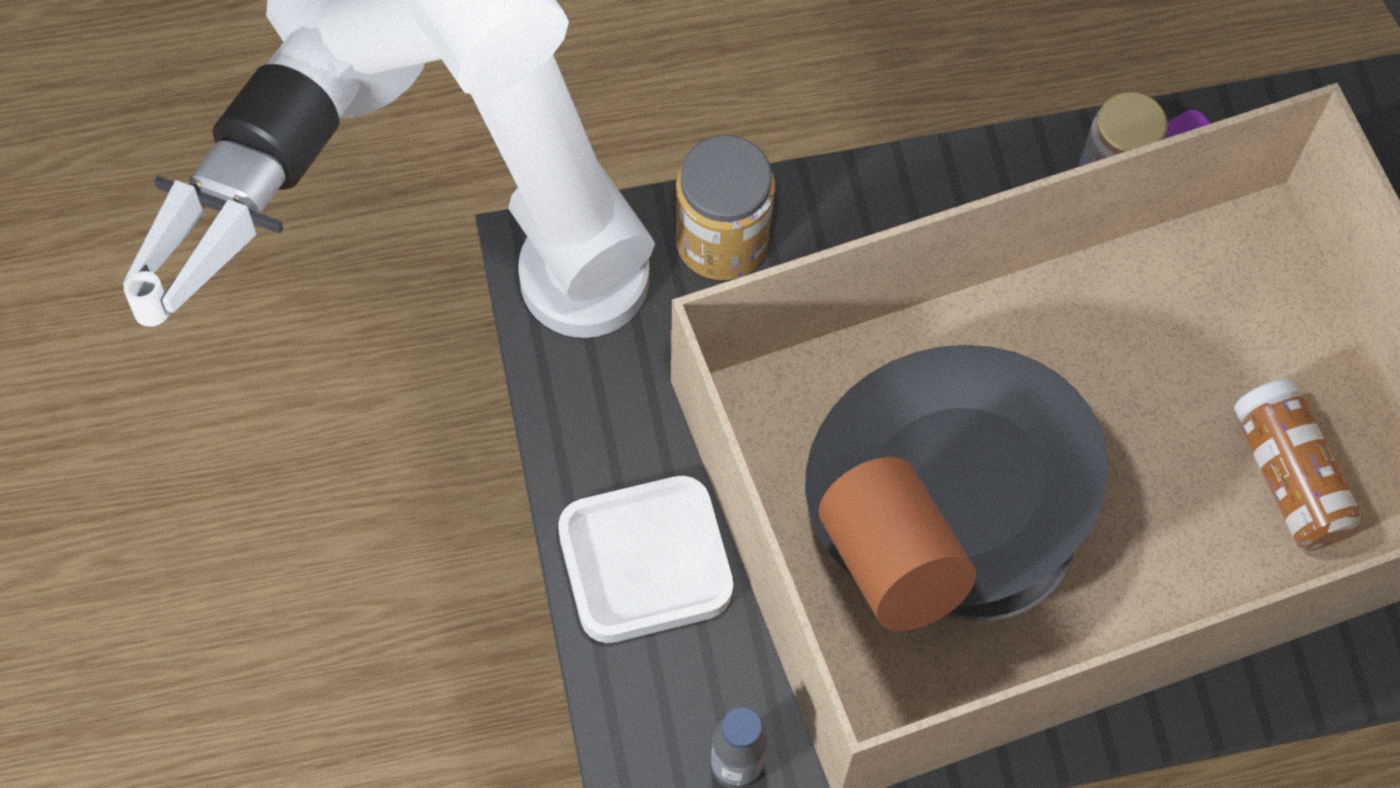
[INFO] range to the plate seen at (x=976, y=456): 2.05 m.
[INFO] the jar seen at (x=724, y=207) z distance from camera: 2.08 m.
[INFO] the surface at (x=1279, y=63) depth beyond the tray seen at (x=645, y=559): 0.89 m.
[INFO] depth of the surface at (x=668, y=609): 2.07 m.
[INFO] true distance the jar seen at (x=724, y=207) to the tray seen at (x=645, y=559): 0.31 m.
